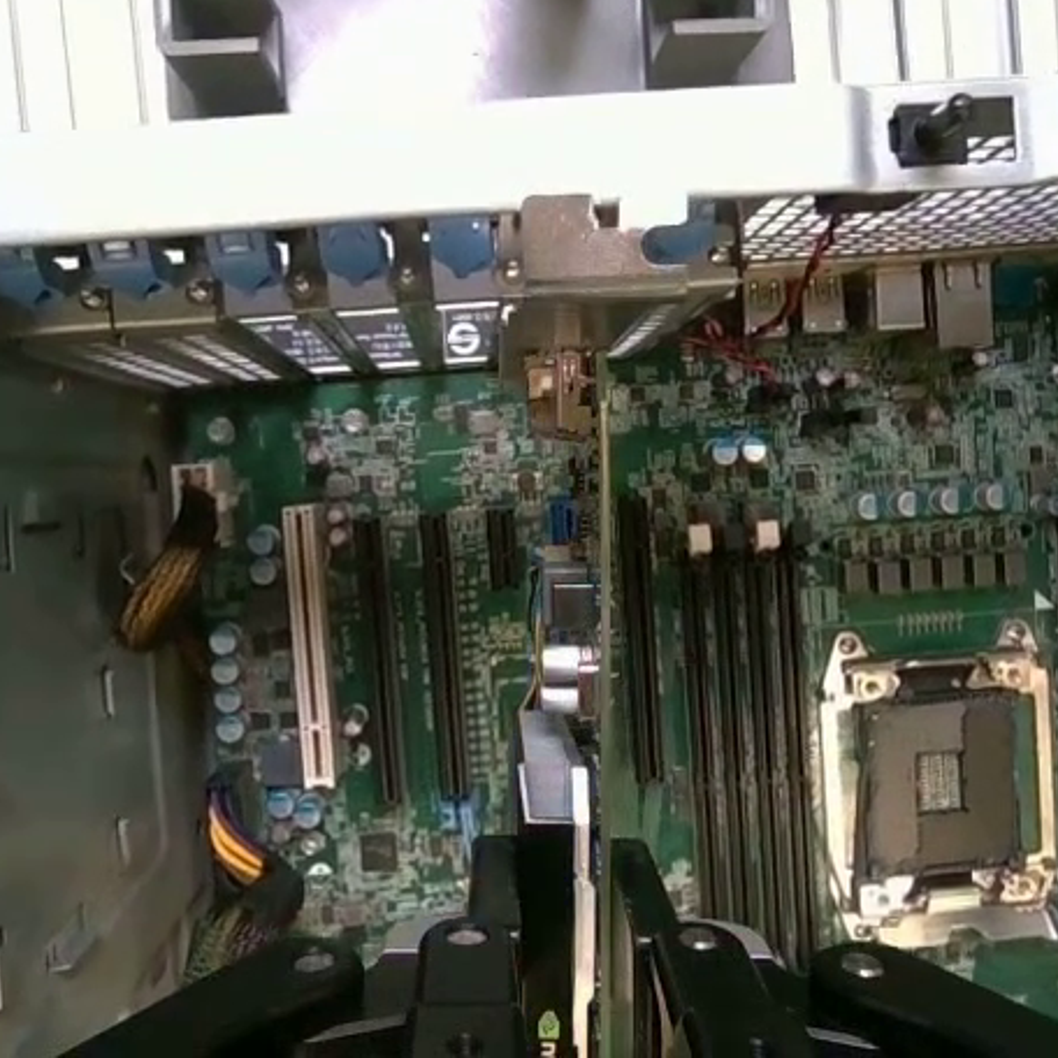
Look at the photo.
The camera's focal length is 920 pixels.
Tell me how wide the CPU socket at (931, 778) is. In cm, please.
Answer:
7.6 centimetres
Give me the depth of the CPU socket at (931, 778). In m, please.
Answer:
0.294 metres
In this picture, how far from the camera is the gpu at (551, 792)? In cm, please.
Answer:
12.8 centimetres
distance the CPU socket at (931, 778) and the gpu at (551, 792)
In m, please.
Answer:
0.219 metres
